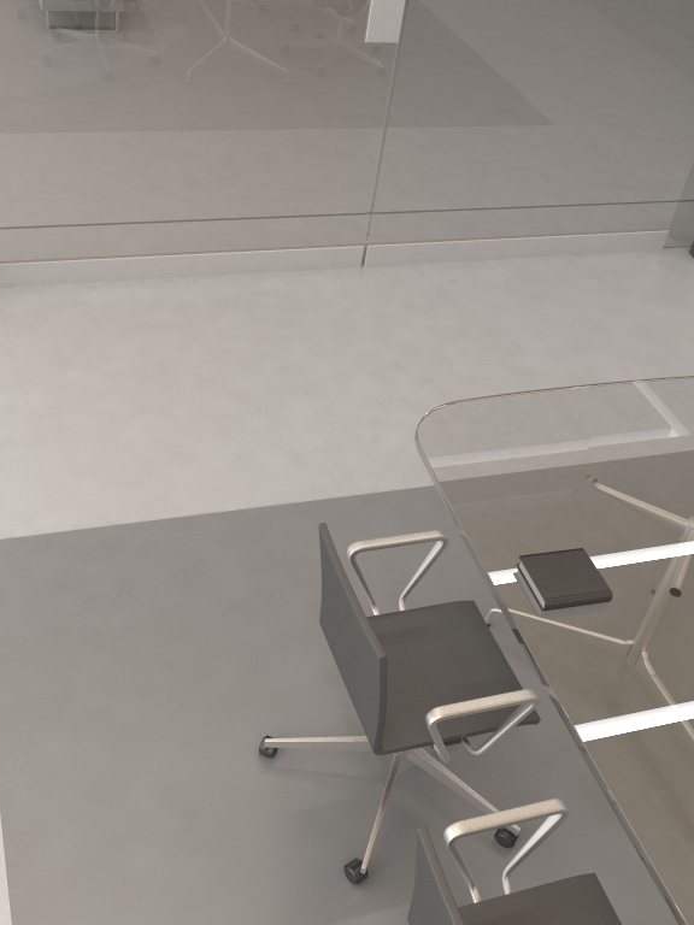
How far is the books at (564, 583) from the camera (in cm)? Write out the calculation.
Endpoints: (519, 558), (611, 598)
True size ≈ 24.6 cm
Size in pixels = √((611 - 519)² + (598 - 558)²) = 100 px
Focal length ≈ 1070 px
Distance from the camera = focal length · true size / size in pixels = 1070 · 24.6 / 100 = 263.2 cm
